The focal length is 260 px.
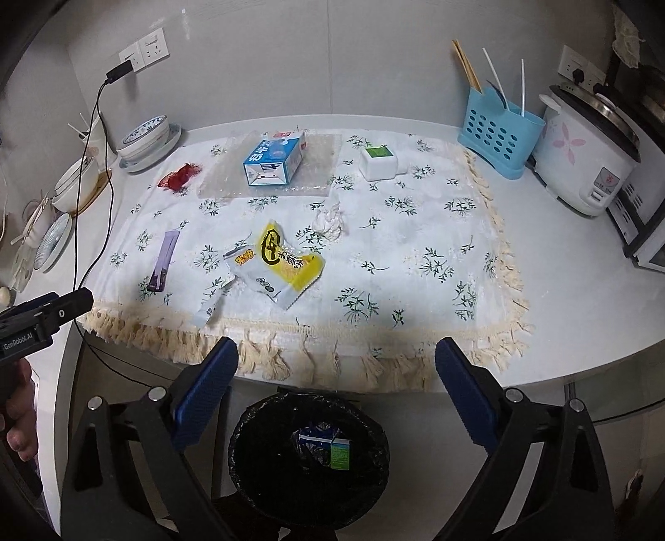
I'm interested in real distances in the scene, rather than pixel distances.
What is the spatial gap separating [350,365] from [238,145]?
1.471ft

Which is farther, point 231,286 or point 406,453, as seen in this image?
point 406,453

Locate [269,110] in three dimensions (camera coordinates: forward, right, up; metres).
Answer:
(0.506, -0.164, 0.380)

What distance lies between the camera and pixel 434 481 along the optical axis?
2.392 ft

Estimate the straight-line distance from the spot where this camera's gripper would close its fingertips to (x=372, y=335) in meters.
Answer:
0.123

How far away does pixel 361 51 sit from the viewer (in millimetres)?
372

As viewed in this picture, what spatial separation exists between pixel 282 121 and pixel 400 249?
0.429m

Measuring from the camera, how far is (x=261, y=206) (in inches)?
13.52

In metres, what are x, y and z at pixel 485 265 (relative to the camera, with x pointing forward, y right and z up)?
(0.265, 0.171, 0.007)

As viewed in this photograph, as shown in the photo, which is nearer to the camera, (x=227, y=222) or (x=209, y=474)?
(x=227, y=222)

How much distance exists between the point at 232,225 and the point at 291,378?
0.717ft

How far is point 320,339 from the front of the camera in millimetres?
241

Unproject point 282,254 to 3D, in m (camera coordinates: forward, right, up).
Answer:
(0.283, -0.064, 0.019)

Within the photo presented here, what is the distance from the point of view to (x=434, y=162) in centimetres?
39.0

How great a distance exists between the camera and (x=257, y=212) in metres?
0.338

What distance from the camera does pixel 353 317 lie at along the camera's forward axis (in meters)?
0.254

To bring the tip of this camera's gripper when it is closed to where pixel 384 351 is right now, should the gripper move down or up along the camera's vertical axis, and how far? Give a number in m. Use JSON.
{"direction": "down", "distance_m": 0.040}

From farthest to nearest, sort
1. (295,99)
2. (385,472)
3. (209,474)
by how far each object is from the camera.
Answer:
(209,474)
(295,99)
(385,472)

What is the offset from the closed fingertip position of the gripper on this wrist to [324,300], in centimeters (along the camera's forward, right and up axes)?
(13.4, -1.6, 0.7)

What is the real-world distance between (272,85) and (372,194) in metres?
0.375

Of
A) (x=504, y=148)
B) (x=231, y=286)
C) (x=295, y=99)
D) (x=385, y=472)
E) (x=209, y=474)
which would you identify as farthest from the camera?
(x=209, y=474)

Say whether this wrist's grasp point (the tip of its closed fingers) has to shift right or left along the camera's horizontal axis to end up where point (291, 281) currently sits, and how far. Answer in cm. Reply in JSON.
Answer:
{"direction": "left", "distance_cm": 5.0}

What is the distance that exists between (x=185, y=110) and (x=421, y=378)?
75.1 centimetres

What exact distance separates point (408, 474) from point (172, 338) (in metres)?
1.012

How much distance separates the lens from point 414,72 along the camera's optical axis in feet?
1.303

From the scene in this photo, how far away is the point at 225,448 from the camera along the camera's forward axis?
80.4 cm

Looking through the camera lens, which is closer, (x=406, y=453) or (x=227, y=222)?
(x=227, y=222)
